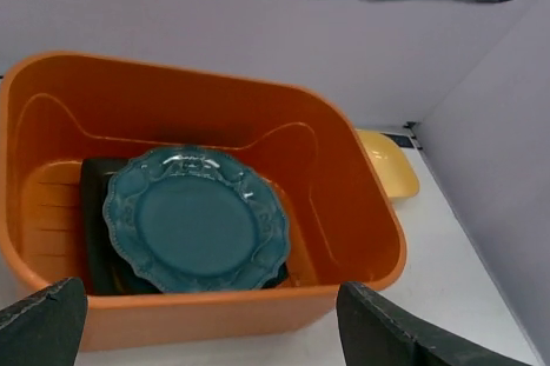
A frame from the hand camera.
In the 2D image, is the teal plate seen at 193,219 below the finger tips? No.
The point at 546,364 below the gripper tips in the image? Yes.
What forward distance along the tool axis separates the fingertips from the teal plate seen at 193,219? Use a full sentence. In the pointing direction, the distance still to close between the jaws and the teal plate seen at 193,219 is 0.258 m.
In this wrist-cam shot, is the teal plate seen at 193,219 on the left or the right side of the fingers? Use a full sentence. In the photo, the teal plate seen at 193,219 is found to the left of the gripper.
